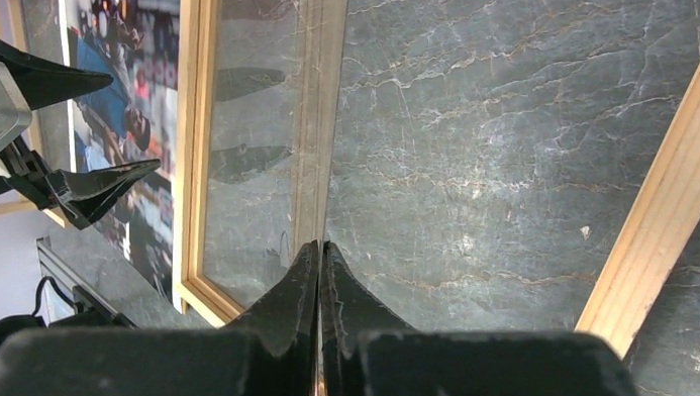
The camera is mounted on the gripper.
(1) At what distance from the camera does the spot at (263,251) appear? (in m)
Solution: About 0.344 m
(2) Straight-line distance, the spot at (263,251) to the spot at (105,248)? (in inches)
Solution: About 13.7 in
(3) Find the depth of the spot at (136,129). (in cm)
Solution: About 43.9 cm
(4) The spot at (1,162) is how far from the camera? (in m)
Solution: About 0.257 m
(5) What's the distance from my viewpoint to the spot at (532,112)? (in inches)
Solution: About 7.9 in
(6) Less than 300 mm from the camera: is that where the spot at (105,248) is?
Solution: No
